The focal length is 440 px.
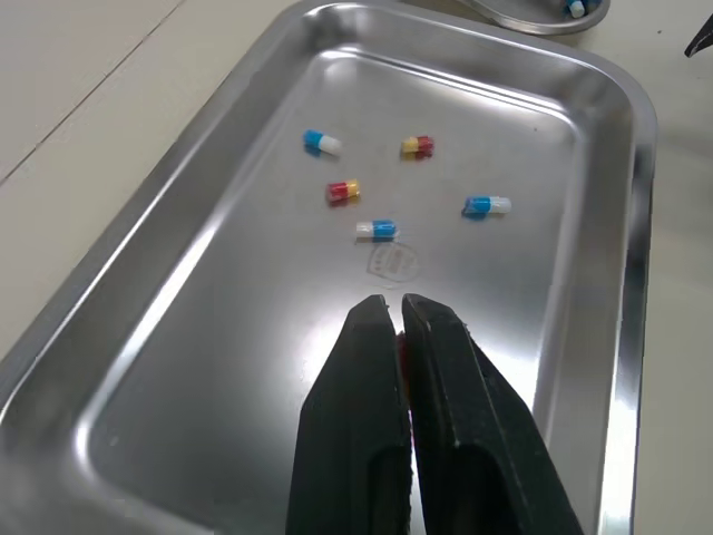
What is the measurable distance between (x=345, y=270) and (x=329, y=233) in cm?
2.1

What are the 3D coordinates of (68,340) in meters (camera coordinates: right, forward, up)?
(-0.099, 0.148, -0.025)

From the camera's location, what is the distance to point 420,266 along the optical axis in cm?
19.8

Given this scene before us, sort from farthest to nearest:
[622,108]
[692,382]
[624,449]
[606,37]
[606,37], [622,108], [692,382], [624,449]

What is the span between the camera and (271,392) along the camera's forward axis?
0.17 metres

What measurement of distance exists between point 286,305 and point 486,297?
8.6cm

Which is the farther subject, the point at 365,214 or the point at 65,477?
the point at 365,214

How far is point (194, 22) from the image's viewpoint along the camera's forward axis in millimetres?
273

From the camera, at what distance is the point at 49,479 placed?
141 mm

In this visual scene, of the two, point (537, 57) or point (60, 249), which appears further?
point (537, 57)

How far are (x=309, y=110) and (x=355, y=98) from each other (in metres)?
0.03

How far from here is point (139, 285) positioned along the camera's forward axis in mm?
173

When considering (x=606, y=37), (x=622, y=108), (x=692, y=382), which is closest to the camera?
(x=692, y=382)

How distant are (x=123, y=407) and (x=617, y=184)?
23.0 centimetres

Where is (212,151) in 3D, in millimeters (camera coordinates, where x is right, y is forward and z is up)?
(-69, 206, 55)

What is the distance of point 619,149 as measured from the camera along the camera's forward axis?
21.5 cm

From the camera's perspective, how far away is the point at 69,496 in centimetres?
14.1

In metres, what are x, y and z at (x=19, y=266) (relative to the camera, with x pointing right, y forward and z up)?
(-0.140, 0.179, 0.000)

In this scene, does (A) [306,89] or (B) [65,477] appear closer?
(B) [65,477]

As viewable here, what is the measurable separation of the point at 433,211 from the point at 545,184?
65 mm

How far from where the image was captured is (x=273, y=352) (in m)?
0.17

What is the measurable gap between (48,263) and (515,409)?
0.19 metres

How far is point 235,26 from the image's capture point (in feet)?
0.90
